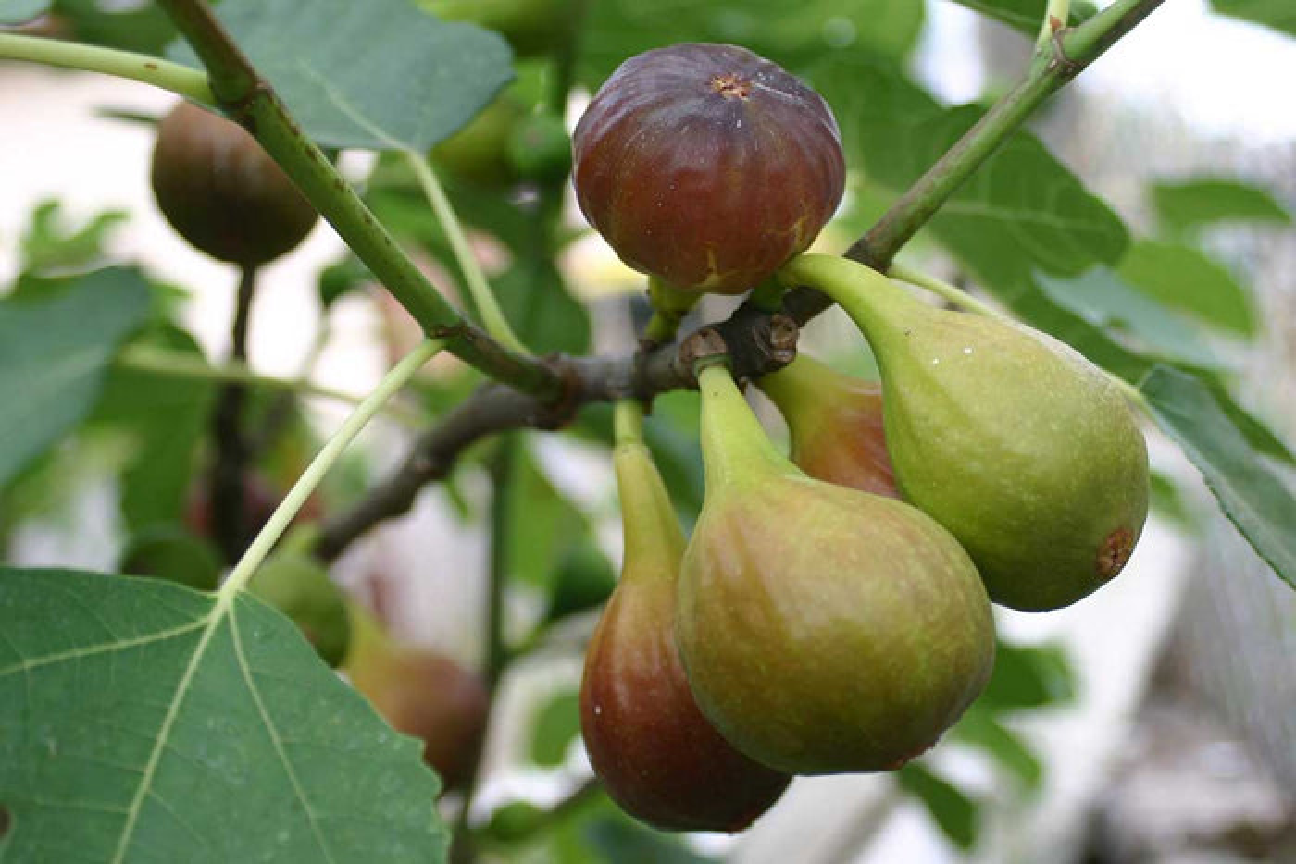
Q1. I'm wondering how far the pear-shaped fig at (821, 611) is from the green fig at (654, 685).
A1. 4.6 centimetres

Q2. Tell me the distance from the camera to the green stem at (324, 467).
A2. 35.8 centimetres

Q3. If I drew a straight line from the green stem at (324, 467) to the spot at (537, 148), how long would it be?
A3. 17.0 centimetres

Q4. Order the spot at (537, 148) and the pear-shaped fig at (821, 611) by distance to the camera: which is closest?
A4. the pear-shaped fig at (821, 611)

